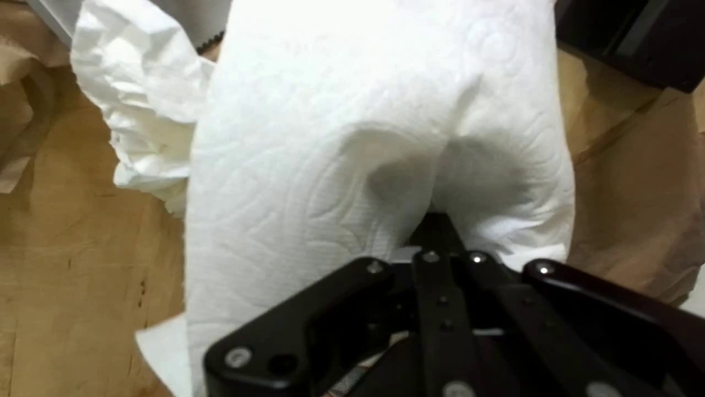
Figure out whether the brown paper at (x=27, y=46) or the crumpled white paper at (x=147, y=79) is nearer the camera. the crumpled white paper
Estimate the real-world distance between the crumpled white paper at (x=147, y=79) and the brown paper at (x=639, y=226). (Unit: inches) about 13.5 inches
